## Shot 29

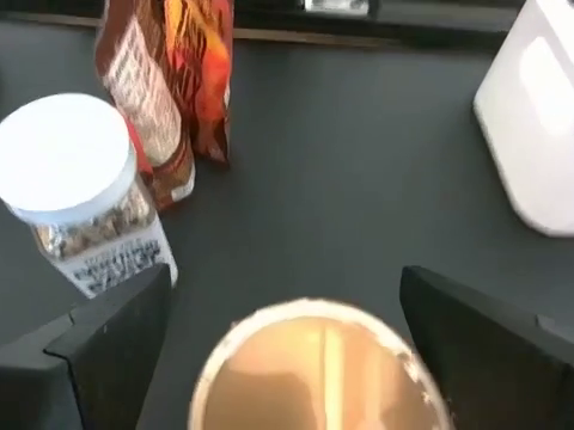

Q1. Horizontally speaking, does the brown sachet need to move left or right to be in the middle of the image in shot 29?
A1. right

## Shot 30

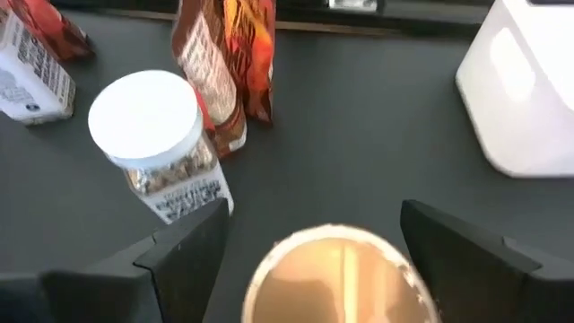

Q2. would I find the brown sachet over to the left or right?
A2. left

